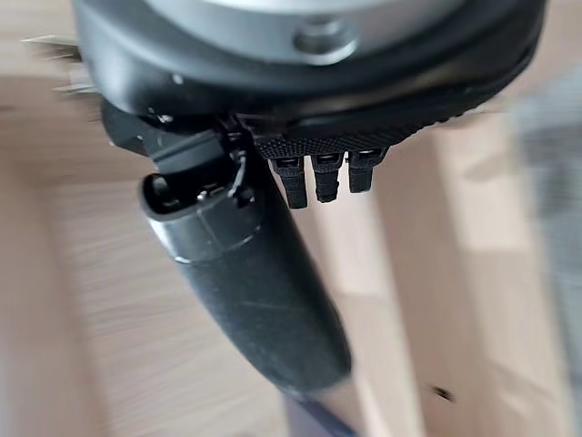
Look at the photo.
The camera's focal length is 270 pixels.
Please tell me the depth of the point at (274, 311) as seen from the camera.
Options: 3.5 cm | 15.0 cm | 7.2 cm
7.2 cm
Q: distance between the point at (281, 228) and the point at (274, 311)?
2.3 cm
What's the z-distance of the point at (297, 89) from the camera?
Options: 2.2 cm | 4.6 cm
4.6 cm
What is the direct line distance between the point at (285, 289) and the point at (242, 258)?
1.5 cm
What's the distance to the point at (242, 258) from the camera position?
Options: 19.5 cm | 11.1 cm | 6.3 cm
6.3 cm
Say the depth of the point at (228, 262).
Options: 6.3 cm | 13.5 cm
6.3 cm
